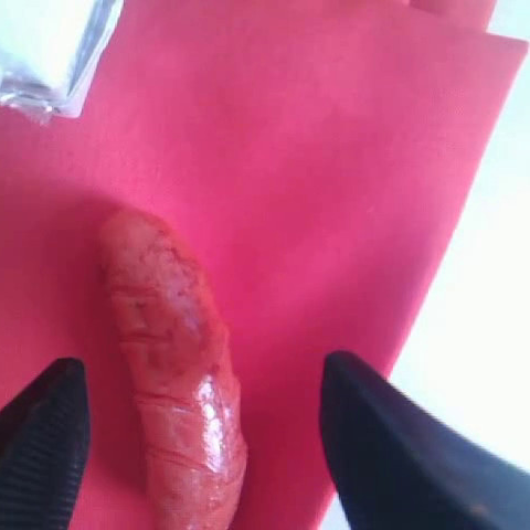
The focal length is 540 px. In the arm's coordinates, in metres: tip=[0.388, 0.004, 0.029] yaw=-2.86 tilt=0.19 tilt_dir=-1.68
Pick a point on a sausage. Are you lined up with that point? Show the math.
Sausage: pixel (172, 330)
Spot straight below the gripper: (197, 366)
Error right in the picture ≈ -0.006 m
Error up in the picture ≈ 0.009 m
Picture right, in the arm's axes = (cos(yaw), sin(yaw)) = (cos(-2.86), sin(-2.86)) = (-0.961, -0.278)
Picture up, in the arm's axes = (-sin(yaw), cos(yaw)) = (0.278, -0.961)
Move = error right × picture right + error up × picture up = -0.006 × (-0.961, -0.278) + 0.009 × (0.278, -0.961) = (0.008, -0.007) m
Goal = tip + move = (0.388, 0.004) + (0.008, -0.007) = (0.396, -0.003) m
Distance to move = √(0.008² + (-0.007)²) = 0.011 m
Lined up (within 0.02 m)? 0.011 < 0.02, so yes
